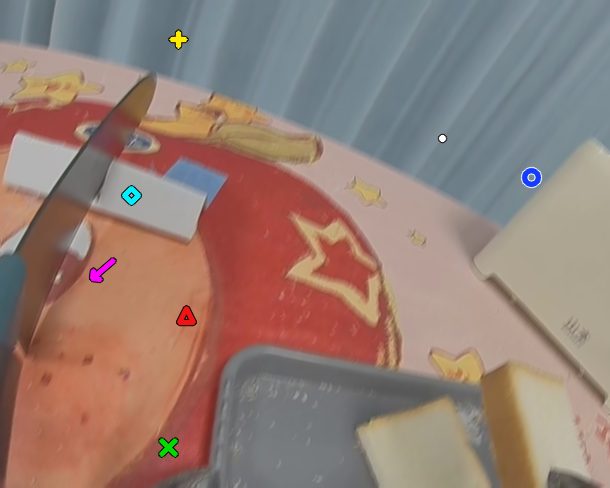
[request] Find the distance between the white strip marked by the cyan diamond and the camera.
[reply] 17.8cm
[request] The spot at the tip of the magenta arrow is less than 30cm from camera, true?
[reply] yep
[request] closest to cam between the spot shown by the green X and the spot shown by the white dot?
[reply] the spot shown by the green X
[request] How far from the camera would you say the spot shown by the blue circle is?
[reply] 89.7cm
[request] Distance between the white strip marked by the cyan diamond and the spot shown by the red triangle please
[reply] 7.4cm
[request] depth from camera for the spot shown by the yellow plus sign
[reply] 80.5cm
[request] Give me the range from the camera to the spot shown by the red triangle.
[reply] 15.3cm
